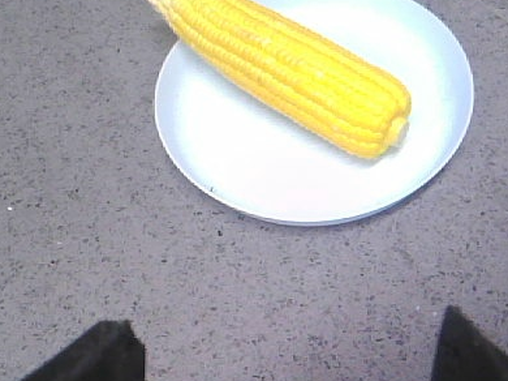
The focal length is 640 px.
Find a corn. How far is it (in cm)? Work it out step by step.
Location: (331, 91)
Endpoints: (252, 94), (292, 22)
Size in the image = sqrt((292 - 252)^2 + (94 - 22)^2) = 82 px
Actual size ≈ 4.4 cm
Distance = focal length * actual size / size in the image = 640 * 4.4 / 82 = 34.3 cm
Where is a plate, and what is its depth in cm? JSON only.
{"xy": [253, 159], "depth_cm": 36.4}
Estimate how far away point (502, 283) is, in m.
0.319
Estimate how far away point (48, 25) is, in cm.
44.3
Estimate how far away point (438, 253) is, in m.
0.331
